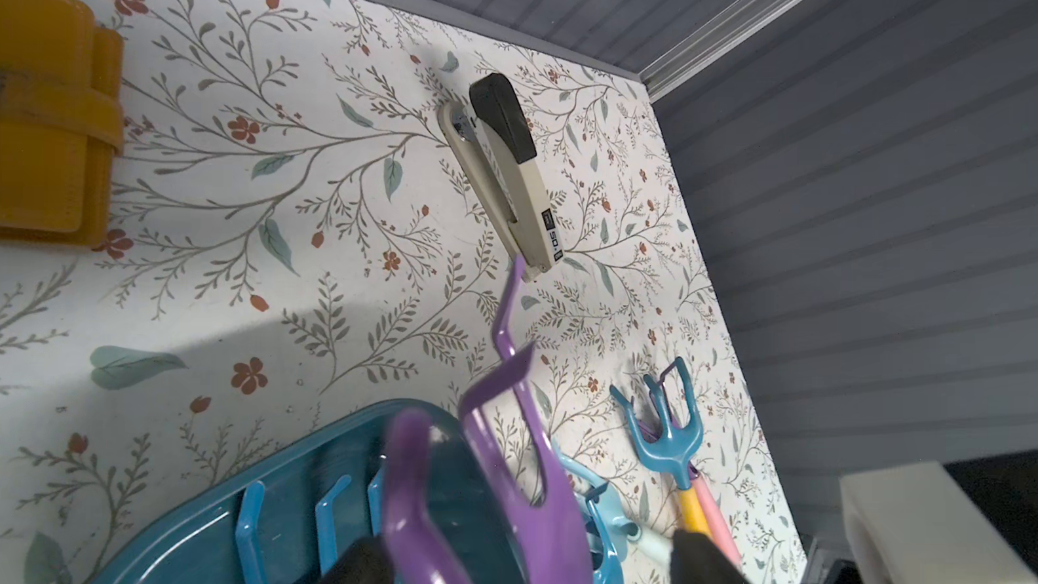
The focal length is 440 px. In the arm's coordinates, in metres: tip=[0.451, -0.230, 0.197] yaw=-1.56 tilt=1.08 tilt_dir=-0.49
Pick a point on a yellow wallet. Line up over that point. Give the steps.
Yellow wallet: at (8, 73)
Spot straight below the gripper: (285, 532)
Error right in the picture ≈ -0.141 m
Error up in the picture ≈ 0.157 m
Picture right, in the arm's axes = (cos(yaw), sin(yaw)) = (cos(-1.56), sin(-1.56)) = (0.011, -1.000)
Picture up, in the arm's axes = (-sin(yaw), cos(yaw)) = (1.000, 0.011)
Move = error right * picture right + error up * picture up = -0.141 * (0.011, -1.000) + 0.157 * (1.000, 0.011) = (0.155, 0.143) m
Goal = tip + move = (0.451, -0.230) + (0.155, 0.143) = (0.606, -0.087) m
Length of the move = sqrt(0.155^2 + 0.143^2) = 0.211 m
Lined up to begin with (within 0.02 m)? 0.211 >= 0.02, so no
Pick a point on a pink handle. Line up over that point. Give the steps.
Pink handle: at (711, 518)
Spot straight below the gripper: (285, 532)
Error right in the picture ≈ 0.386 m
Error up in the picture ≈ 0.005 m
Picture right, in the arm's axes = (cos(yaw), sin(yaw)) = (cos(-1.56), sin(-1.56)) = (0.011, -1.000)
Picture up, in the arm's axes = (-sin(yaw), cos(yaw)) = (1.000, 0.011)
Move = error right * picture right + error up * picture up = 0.386 * (0.011, -1.000) + 0.005 * (1.000, 0.011) = (0.009, -0.386) m
Goal = tip + move = (0.451, -0.230) + (0.009, -0.386) = (0.460, -0.616) m
Length of the move = sqrt(0.009^2 + (-0.386)^2) = 0.386 m
Lined up to begin with (within 0.02 m)? 0.386 >= 0.02, so no
